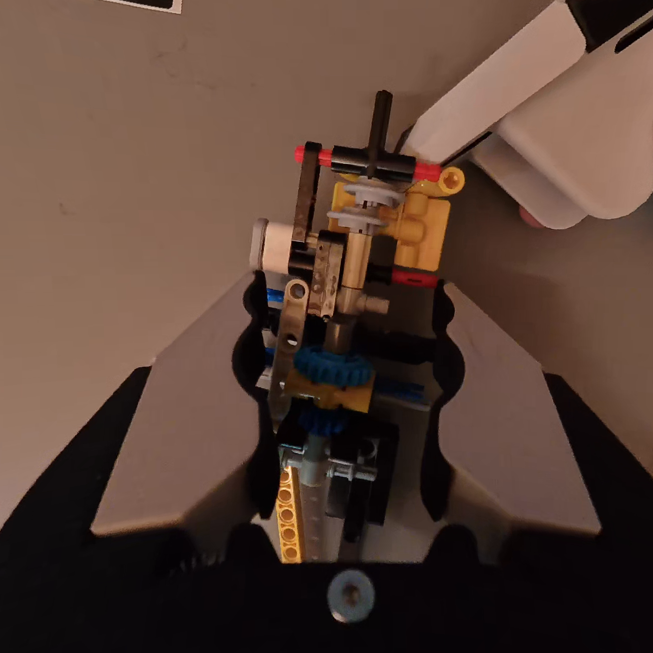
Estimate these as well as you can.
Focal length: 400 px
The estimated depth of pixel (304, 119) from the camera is 16.7 centimetres.
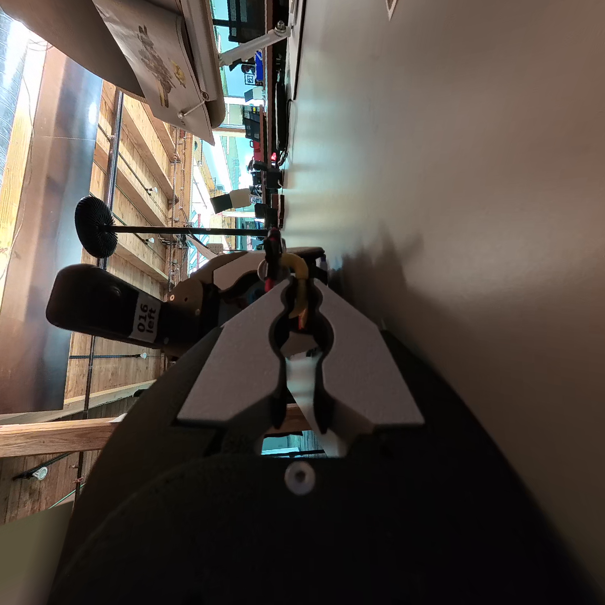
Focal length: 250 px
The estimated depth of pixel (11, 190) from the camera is 209.9 centimetres.
